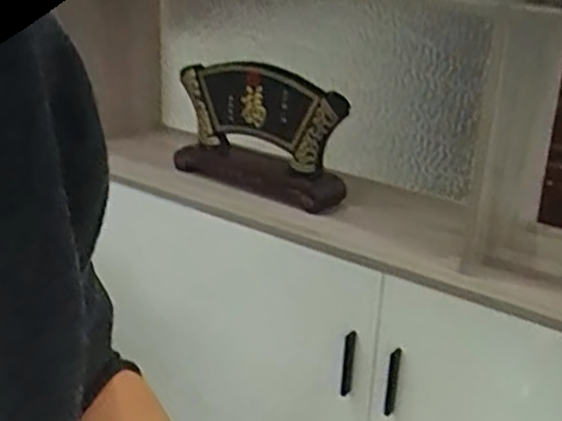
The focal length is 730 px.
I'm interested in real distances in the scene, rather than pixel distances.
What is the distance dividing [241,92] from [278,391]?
51.8 cm

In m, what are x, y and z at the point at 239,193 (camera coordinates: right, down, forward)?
(-0.070, -0.030, 1.258)

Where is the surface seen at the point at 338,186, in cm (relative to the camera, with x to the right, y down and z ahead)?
(9.6, -4.1, 121.1)

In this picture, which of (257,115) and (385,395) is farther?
(257,115)

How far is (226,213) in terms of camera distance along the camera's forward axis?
4.186 ft

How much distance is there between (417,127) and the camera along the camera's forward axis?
126.8 cm

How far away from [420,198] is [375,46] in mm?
281

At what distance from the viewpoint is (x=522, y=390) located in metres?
0.97

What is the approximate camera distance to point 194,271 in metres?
1.31

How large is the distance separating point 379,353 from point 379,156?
1.358 feet

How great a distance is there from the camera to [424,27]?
1200 mm

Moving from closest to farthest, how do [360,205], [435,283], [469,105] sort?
[435,283], [469,105], [360,205]

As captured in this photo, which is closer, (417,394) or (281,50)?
(417,394)

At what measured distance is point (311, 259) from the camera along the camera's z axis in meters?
1.13

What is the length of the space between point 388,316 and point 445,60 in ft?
1.41

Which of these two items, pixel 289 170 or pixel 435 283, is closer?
pixel 435 283

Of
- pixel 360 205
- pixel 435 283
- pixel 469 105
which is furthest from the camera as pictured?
pixel 360 205

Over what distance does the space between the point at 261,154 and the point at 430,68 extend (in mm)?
320

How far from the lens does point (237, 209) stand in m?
1.26

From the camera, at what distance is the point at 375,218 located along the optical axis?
125.8 cm

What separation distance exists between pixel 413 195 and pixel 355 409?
403mm

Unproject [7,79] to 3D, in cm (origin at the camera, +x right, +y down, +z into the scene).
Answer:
(-8.1, -3.9, 22.1)

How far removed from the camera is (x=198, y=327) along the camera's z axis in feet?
4.27
